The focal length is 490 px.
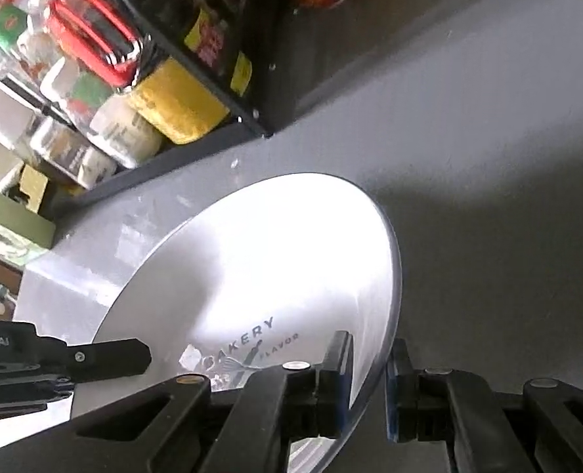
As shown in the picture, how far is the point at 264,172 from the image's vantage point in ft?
1.234

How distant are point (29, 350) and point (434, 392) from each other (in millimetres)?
172

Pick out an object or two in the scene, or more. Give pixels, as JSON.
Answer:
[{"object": "black wire rack", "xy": [176, 57]}]

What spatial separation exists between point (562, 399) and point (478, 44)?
300 mm

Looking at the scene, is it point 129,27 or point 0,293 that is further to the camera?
point 0,293

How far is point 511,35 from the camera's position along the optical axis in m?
0.296

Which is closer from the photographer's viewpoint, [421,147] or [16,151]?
[421,147]

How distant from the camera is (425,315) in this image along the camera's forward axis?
256 millimetres

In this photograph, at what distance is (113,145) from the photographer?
17.44 inches

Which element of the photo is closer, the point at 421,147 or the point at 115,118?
the point at 421,147

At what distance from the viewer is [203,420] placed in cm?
8.5

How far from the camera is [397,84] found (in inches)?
13.21

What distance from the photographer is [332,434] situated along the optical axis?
3.90 inches

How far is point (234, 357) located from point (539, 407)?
0.481 ft

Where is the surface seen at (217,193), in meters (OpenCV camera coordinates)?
(-0.061, -0.035, 0.401)

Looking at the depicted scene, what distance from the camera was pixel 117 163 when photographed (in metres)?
0.510

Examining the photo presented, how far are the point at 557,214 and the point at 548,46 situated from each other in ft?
0.416

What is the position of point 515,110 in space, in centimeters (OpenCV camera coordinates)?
(13.6, -7.9, 27.2)
